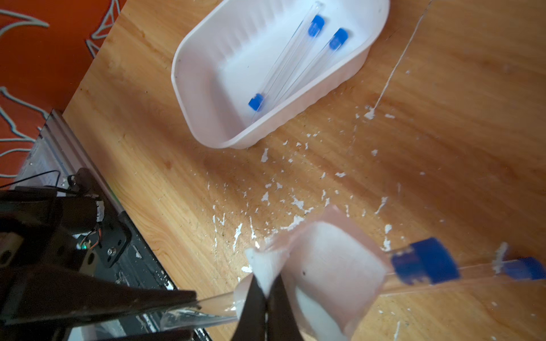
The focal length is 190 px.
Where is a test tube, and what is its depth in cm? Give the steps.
Location: (298, 46)
Opposite edges: (278, 57), (296, 68)
Apparent size = sqrt((296 - 278)^2 + (68 - 57)^2) = 21 px
Real size: about 3.1 cm
Depth = focal length * real size / apparent size = 190 * 3.1 / 21 = 28.0 cm
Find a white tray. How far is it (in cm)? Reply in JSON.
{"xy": [226, 54], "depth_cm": 30.0}
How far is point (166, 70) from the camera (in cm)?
36.1
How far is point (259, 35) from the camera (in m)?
0.291
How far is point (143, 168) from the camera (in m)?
0.347
